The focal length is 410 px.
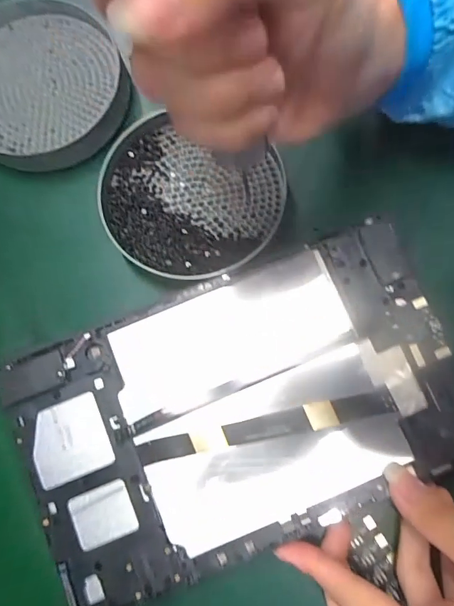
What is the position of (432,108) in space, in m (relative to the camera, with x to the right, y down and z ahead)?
(0.119, -0.107, 0.243)

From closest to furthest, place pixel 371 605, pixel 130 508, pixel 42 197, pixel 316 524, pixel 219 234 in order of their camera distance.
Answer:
1. pixel 371 605
2. pixel 316 524
3. pixel 130 508
4. pixel 219 234
5. pixel 42 197

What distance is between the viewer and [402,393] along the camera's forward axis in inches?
8.44

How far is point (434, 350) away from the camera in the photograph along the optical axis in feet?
0.711

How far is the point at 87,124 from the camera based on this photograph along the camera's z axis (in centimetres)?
32.5

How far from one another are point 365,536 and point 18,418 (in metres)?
0.211

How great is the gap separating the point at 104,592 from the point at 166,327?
0.148m

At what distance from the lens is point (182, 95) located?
0.560ft

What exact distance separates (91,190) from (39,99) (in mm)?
80

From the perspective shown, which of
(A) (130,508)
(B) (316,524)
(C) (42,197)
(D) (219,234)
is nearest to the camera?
(B) (316,524)

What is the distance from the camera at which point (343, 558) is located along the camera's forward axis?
0.198 metres

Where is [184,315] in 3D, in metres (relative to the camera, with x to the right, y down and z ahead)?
(-0.023, 0.011, 0.255)

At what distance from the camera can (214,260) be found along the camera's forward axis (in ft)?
0.879

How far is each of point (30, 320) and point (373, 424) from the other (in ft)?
0.734

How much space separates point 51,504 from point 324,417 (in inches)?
6.17

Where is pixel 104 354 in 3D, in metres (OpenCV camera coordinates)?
(-0.067, 0.033, 0.249)

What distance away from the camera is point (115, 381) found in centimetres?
24.4

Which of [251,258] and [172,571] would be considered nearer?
[172,571]

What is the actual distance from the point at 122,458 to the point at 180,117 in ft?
0.554

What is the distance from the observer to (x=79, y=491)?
0.746 ft

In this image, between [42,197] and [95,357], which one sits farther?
[42,197]

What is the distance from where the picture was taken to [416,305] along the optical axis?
226 millimetres
